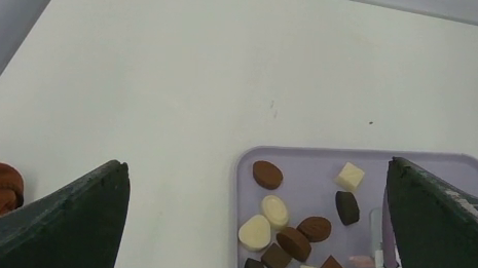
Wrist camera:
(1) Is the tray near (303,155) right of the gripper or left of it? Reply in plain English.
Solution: Right, as far as I can tell.
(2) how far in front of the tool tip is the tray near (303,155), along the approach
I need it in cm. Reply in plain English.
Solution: Roughly 20.6 centimeters ahead of the tips.
